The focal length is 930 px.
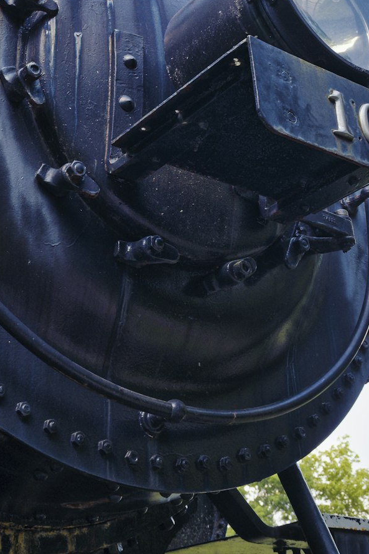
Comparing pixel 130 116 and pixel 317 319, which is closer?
pixel 130 116

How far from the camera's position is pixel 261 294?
2709 millimetres

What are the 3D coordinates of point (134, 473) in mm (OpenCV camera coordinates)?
(-120, 472, 2284)

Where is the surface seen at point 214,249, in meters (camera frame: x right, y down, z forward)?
(0.08, -0.07, 2.46)

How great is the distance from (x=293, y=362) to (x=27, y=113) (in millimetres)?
1129

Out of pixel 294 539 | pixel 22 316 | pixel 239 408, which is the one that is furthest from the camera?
pixel 294 539

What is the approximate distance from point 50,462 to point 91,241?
541 millimetres

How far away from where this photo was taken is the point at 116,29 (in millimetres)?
2456

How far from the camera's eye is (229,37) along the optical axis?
7.33 feet

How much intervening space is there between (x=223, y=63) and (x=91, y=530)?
1.42 meters

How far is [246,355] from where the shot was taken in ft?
8.80

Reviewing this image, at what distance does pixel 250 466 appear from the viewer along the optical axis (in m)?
2.62

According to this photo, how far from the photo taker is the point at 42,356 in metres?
2.03

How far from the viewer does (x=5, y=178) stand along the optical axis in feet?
7.23

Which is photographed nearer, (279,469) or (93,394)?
(93,394)

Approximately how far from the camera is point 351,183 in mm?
2394

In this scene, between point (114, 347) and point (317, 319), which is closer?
point (114, 347)

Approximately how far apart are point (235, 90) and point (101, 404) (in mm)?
820

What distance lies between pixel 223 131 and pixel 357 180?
42cm

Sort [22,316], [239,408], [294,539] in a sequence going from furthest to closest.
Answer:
[294,539], [239,408], [22,316]

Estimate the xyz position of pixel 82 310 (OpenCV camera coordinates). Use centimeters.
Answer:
(-25, 8, 228)

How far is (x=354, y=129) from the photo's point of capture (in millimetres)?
1999

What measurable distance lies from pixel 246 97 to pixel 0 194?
0.62m
